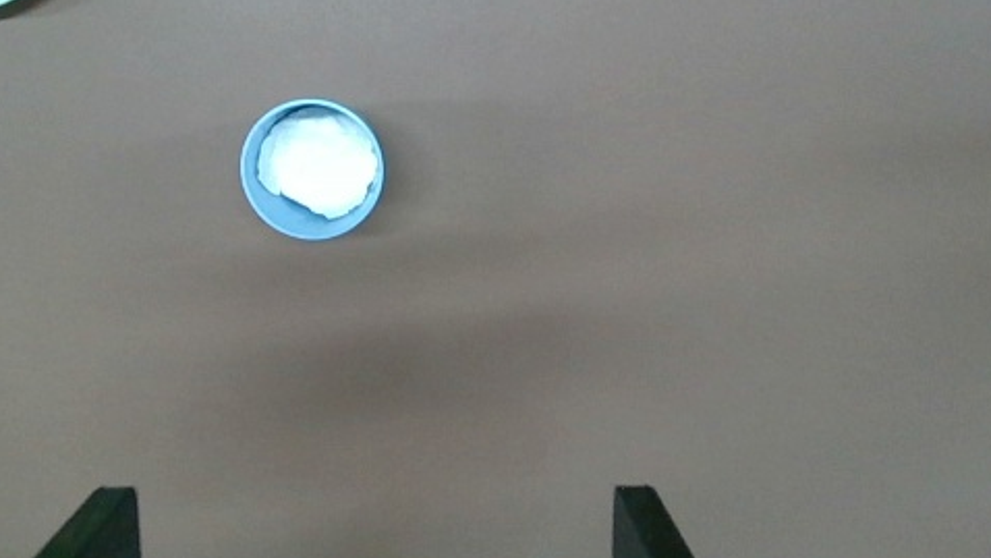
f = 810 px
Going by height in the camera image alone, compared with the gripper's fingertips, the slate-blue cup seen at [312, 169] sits higher.
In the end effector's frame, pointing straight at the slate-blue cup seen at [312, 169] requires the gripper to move up.
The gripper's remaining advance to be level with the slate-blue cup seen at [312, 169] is 38 centimetres.
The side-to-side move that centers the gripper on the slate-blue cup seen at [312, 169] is 7 centimetres to the left.
